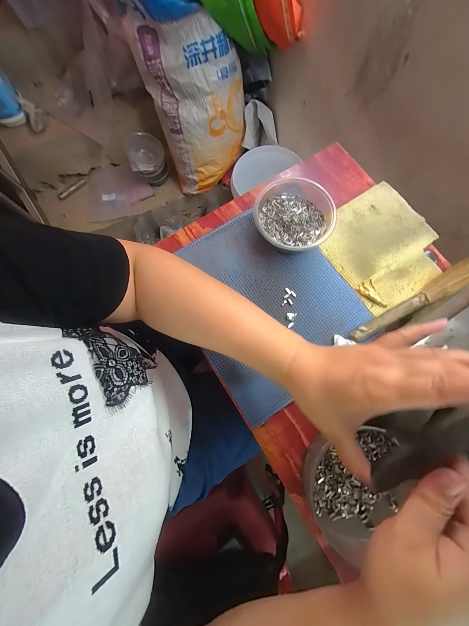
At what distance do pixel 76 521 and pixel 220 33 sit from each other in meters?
1.036

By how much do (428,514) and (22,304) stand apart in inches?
12.28

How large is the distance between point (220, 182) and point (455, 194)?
746 millimetres

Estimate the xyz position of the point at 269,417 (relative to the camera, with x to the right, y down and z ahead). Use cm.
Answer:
(4.7, 14.0, 32.8)

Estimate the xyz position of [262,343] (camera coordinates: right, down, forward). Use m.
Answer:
(0.026, 0.029, 0.231)

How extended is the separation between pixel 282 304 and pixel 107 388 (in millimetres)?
246

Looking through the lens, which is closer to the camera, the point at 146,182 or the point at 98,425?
the point at 98,425

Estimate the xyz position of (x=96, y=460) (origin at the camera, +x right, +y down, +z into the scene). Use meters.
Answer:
(-0.111, 0.118, 0.197)

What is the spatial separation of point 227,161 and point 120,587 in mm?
1064

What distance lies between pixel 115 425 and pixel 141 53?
1.012 m

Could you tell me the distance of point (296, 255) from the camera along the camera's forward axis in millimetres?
379

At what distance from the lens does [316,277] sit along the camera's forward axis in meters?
0.371

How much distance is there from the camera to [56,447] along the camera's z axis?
0.586ft

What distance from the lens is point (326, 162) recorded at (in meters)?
0.438

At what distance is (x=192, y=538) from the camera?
0.532 meters

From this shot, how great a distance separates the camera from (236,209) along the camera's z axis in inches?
16.25

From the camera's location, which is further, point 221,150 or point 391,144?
point 221,150

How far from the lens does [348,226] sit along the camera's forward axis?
394mm

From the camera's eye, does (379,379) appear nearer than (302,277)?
Yes

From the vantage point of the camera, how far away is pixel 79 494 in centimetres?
18.1

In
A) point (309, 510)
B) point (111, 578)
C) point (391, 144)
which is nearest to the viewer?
point (111, 578)

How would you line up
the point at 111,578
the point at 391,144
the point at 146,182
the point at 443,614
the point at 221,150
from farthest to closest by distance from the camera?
the point at 146,182, the point at 221,150, the point at 391,144, the point at 111,578, the point at 443,614

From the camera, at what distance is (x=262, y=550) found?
0.512 meters
